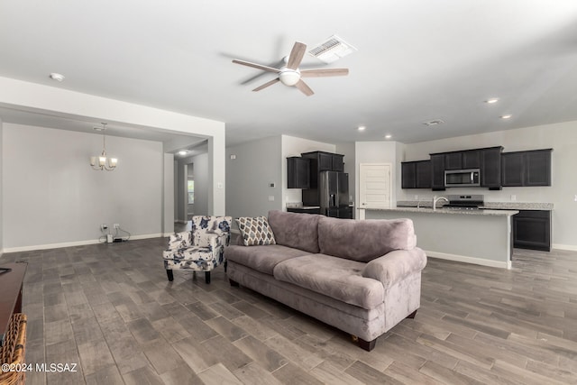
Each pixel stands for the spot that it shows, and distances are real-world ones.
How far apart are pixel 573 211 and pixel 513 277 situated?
10.7 feet

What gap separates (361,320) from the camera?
2.08 metres

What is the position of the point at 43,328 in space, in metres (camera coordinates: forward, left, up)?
(2.45, 2.20, -1.22)

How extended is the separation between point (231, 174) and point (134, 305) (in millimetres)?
5572

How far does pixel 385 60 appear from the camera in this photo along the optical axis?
9.68 feet

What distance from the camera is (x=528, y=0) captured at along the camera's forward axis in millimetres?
2010

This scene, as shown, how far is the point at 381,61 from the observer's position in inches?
117

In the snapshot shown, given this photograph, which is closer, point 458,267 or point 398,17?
point 398,17

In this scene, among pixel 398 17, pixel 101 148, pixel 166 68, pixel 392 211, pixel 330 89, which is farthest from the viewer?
pixel 101 148

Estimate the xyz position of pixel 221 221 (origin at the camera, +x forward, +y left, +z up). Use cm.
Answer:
(420, 103, -44)

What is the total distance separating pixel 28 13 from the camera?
84.9 inches

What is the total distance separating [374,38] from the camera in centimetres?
251

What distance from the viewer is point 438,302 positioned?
9.78 ft

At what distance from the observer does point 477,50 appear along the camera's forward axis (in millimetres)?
2717

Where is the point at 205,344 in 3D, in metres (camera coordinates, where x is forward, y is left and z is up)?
(2.18, 0.67, -1.22)

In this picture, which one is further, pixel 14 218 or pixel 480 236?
pixel 14 218

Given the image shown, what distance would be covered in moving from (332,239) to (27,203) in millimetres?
6376

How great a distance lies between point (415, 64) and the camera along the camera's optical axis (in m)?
3.04

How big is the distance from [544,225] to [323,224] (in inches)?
203

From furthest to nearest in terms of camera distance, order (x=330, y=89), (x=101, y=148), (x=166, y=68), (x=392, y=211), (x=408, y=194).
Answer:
(x=408, y=194)
(x=101, y=148)
(x=392, y=211)
(x=330, y=89)
(x=166, y=68)

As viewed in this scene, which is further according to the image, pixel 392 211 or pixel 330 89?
pixel 392 211

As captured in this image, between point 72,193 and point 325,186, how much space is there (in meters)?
5.76

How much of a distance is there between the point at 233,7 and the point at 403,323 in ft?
10.1
